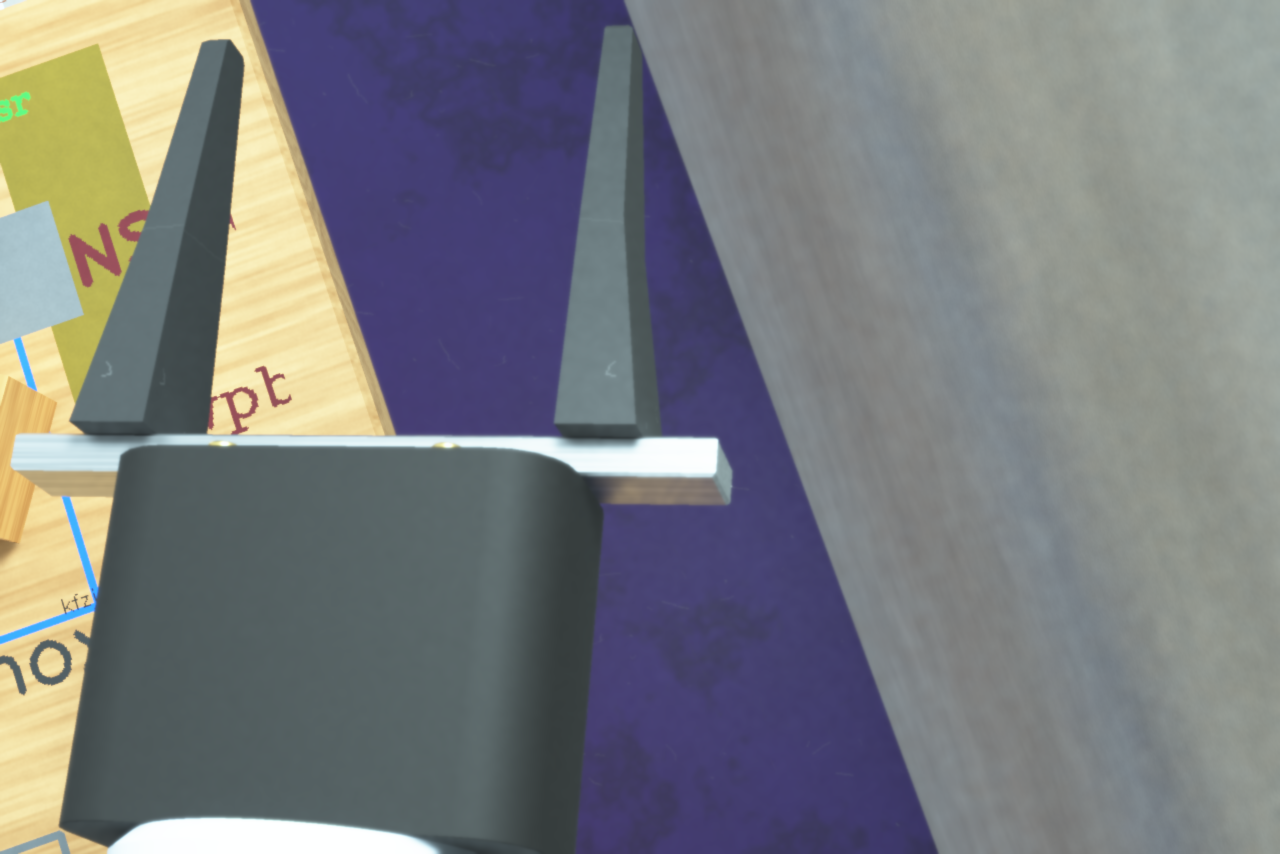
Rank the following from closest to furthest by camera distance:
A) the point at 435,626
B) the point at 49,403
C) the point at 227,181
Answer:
the point at 435,626 → the point at 227,181 → the point at 49,403

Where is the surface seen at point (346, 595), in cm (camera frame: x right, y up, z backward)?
(-4.1, -2.3, -29.7)

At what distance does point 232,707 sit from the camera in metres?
0.29

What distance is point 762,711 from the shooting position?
125.7 centimetres

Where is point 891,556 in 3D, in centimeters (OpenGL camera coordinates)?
(10.8, -5.6, -92.1)

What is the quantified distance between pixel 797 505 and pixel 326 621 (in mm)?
989

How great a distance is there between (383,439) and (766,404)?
97.6cm

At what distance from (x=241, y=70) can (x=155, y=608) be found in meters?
0.10

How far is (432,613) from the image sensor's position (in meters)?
0.29

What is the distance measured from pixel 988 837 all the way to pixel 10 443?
0.55 m

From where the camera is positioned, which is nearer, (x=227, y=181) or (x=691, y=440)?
(x=691, y=440)

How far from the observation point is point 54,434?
1.078 feet

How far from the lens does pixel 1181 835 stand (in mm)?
499

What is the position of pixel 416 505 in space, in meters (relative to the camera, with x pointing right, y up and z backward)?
(-0.031, -0.011, -0.300)

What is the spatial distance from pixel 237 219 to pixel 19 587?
0.348 feet

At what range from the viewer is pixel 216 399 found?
0.53 metres

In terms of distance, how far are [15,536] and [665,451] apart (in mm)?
270

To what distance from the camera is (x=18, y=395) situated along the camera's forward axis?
509 mm

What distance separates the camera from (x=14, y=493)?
1.706 ft

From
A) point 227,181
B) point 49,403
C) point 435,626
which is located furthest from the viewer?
point 49,403

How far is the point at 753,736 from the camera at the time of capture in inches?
49.42

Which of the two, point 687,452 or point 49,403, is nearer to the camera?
point 687,452
